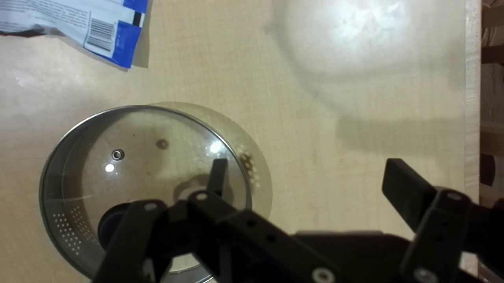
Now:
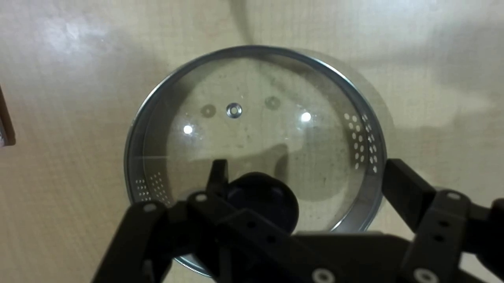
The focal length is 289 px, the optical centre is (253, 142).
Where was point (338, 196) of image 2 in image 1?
hidden
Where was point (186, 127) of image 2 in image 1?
[97, 168]
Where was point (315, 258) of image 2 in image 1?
on the gripper
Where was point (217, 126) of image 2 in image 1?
[120, 166]
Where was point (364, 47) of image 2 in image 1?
[233, 103]
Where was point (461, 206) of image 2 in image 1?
on the gripper
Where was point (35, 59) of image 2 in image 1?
out of view
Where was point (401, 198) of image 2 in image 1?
on the gripper
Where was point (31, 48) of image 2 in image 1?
out of view
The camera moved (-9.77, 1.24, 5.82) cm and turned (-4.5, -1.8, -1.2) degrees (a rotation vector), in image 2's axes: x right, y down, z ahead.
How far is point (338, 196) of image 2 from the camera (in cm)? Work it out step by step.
Same point in image 1: hidden, so can't triangulate
Depth ≈ 26.7 cm
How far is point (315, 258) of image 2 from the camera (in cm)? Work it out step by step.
Same point in image 1: it moves with the camera, so can't triangulate
Depth ≈ 7.5 cm
